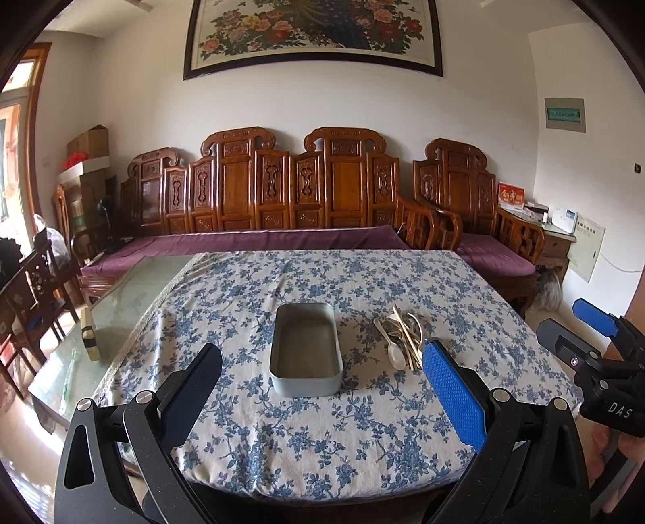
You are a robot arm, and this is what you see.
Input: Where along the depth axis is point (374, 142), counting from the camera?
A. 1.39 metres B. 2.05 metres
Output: A
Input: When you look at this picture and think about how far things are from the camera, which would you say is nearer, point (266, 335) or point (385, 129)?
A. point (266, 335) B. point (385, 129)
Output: A
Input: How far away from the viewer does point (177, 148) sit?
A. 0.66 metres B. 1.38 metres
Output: B
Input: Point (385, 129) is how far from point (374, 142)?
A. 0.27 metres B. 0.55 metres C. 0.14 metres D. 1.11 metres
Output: C
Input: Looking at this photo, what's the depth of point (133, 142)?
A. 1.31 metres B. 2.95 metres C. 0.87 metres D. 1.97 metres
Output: A
